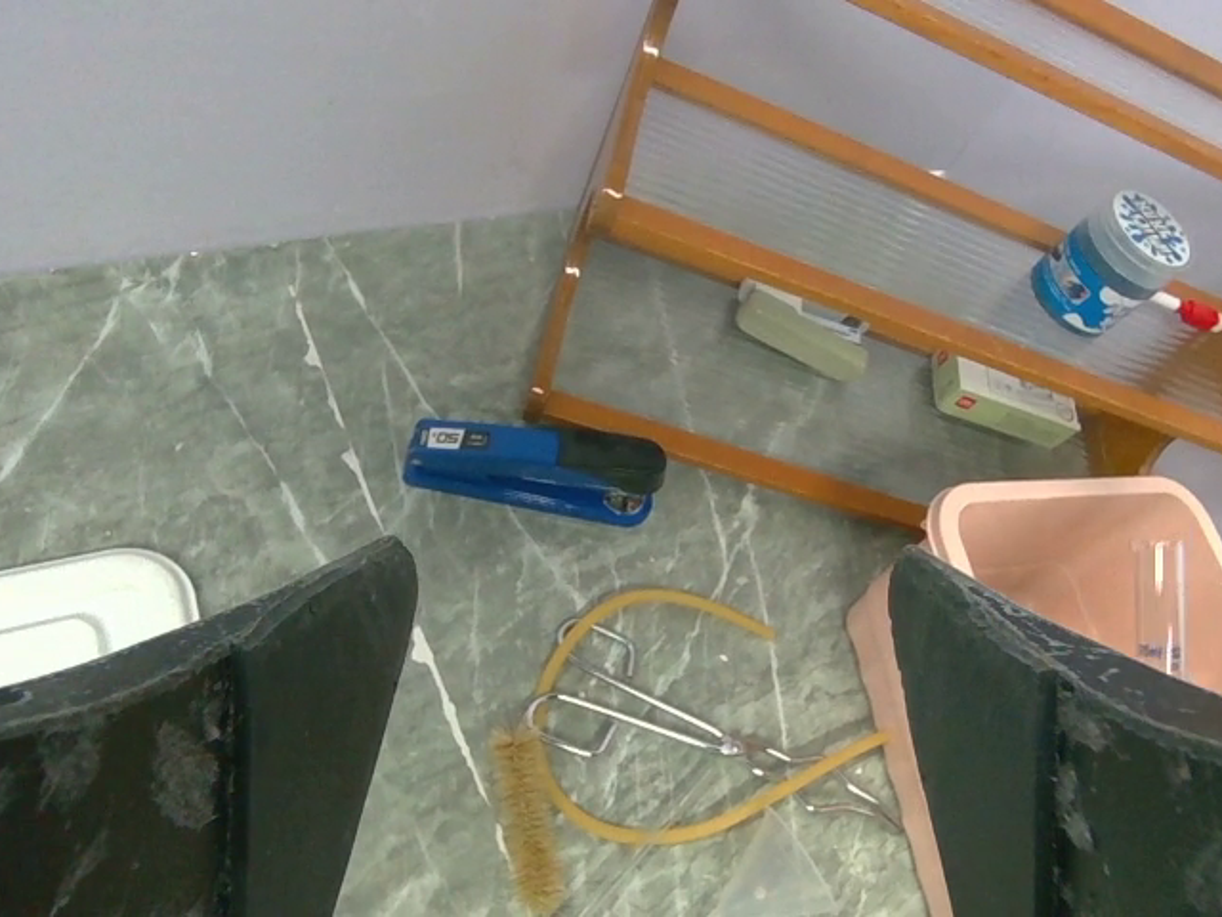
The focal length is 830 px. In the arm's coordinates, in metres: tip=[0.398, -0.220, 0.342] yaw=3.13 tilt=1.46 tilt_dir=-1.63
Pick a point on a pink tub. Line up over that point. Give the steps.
Pink tub: pixel (1037, 535)
Spot straight below the gripper: (443, 825)
Offset right in the image ≈ 0.320 m
Offset up in the image ≈ 0.171 m
Image right, in the arm's axes = (cos(yaw), sin(yaw)) = (cos(3.13), sin(3.13)) = (-1.000, 0.012)
Image up, in the arm's axes = (-sin(yaw), cos(yaw)) = (-0.012, -1.000)
Move = offset right × image right + offset up × image up = 0.320 × (-1.000, 0.012) + 0.171 × (-0.012, -1.000) = (-0.322, -0.167) m
New position = tip + move = (0.398, -0.220) + (-0.322, -0.167) = (0.076, -0.387) m
Distance to move = √((-0.322)² + (-0.167)²) = 0.363 m
Lined up to begin with (within 0.02 m)? 0.363 ≥ 0.02, so no
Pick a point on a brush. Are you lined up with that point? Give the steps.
Brush: pixel (520, 755)
Spot straight below the gripper: (443, 825)
Offset right in the image ≈ 0.032 m
Offset up in the image ≈ 0.033 m
Image right, in the arm's axes = (cos(yaw), sin(yaw)) = (cos(3.13), sin(3.13)) = (-1.000, 0.012)
Image up, in the arm's axes = (-sin(yaw), cos(yaw)) = (-0.012, -1.000)
Move = offset right × image right + offset up × image up = 0.032 × (-1.000, 0.012) + 0.033 × (-0.012, -1.000) = (-0.032, -0.033) m
New position = tip + move = (0.398, -0.220) + (-0.032, -0.033) = (0.366, -0.253) m
Distance to move = √((-0.032)² + (-0.033)²) = 0.046 m
Lined up (within 0.02 m)? 0.046 ≥ 0.02, so no
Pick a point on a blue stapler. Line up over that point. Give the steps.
Blue stapler: pixel (569, 472)
Spot straight below the gripper: (443, 825)
Offset right in the image ≈ 0.037 m
Offset up in the image ≈ 0.185 m
Image right, in the arm's axes = (cos(yaw), sin(yaw)) = (cos(3.13), sin(3.13)) = (-1.000, 0.012)
Image up, in the arm's axes = (-sin(yaw), cos(yaw)) = (-0.012, -1.000)
Move = offset right × image right + offset up × image up = 0.037 × (-1.000, 0.012) + 0.185 × (-0.012, -1.000) = (-0.039, -0.185) m
New position = tip + move = (0.398, -0.220) + (-0.039, -0.185) = (0.359, -0.405) m
Distance to move = √((-0.039)² + (-0.185)²) = 0.189 m
Lined up to begin with (within 0.02 m)? 0.189 ≥ 0.02, so no
